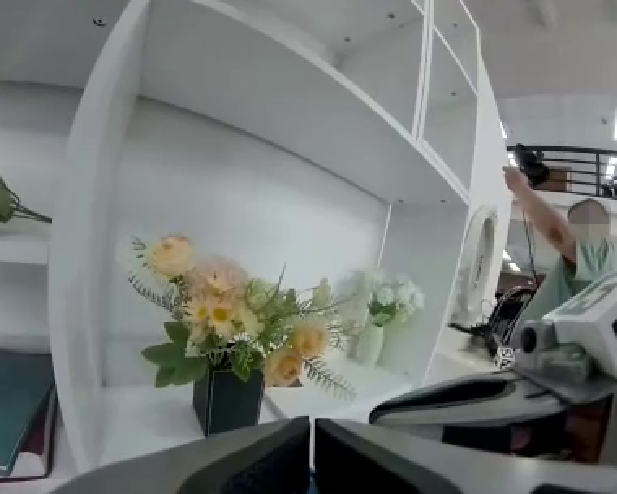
**Question:** Please tell me the depth of pixel 523,239 as seen from the camera. I need it in cm. Answer in a sentence.
**Answer:** In camera coordinates, pixel 523,239 has a depth of 352.4 centimetres.

**Question:** Please tell me the depth of pixel 380,374 as seen from the camera. I need it in cm. Answer in a sentence.
**Answer:** In camera coordinates, pixel 380,374 has a depth of 60.0 centimetres.

**Question:** Please tell me the depth of pixel 284,130 as seen from the camera. I need it in cm. Answer in a sentence.
**Answer:** In camera coordinates, pixel 284,130 has a depth of 45.3 centimetres.

**Question:** Please tell me the depth of pixel 226,385 as seen from the camera. I need it in cm. Answer in a sentence.
**Answer:** In camera coordinates, pixel 226,385 has a depth of 29.0 centimetres.

**Question:** Please tell me the depth of pixel 414,442 as seen from the camera. I need it in cm. Answer in a sentence.
**Answer:** In camera coordinates, pixel 414,442 has a depth of 6.3 centimetres.

**Question:** Please tell me the depth of pixel 385,353 as seen from the camera. I need it in cm. Answer in a sentence.
**Answer:** In camera coordinates, pixel 385,353 has a depth of 66.1 centimetres.

**Question:** Check whether the distance from the camera to pixel 270,205 exceeds 70 centimetres. Write 1 for yes and 0 for no.
**Answer:** 0

**Question:** Straight-line distance, pixel 385,353 to pixel 284,130 in cm? Answer in a sentence.
**Answer:** Pixel 385,353 and pixel 284,130 sit about 63.2 centimetres from each other.

